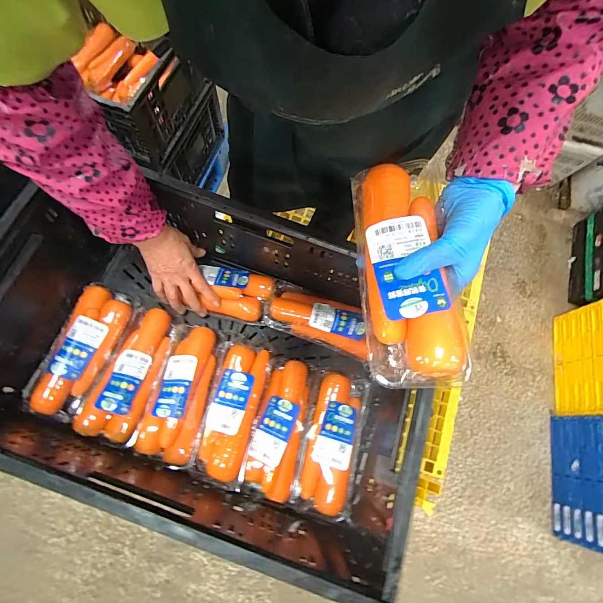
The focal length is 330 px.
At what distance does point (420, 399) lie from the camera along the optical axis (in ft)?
1.346

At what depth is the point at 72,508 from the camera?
109.9cm

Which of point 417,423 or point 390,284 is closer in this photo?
point 390,284

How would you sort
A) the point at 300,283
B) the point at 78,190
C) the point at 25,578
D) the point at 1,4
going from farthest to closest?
the point at 25,578 → the point at 300,283 → the point at 78,190 → the point at 1,4

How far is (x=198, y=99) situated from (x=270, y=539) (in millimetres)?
1199

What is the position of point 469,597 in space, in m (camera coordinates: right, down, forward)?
(0.536, 0.941, 1.045)

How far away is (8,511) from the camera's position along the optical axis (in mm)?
1077

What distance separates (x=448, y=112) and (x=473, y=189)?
0.823 ft

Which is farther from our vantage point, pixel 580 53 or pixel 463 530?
pixel 463 530

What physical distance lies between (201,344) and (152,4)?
460 mm

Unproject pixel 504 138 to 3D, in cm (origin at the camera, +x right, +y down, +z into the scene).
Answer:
(18.7, -14.9, 30.2)

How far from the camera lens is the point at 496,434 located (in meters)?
1.208

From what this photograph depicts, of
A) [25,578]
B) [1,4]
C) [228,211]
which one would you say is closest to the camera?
[1,4]

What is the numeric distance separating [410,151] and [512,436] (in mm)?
1152

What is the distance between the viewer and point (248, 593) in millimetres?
1024

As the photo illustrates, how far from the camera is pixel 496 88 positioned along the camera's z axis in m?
0.310

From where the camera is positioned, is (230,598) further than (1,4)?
Yes

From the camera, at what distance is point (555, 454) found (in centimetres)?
117.2

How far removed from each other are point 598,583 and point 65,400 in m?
1.651

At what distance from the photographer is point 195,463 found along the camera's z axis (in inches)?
21.01

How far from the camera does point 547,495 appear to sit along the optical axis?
1149mm

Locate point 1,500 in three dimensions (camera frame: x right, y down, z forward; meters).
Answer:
(-0.996, 0.661, 1.089)

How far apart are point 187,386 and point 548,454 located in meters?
1.331
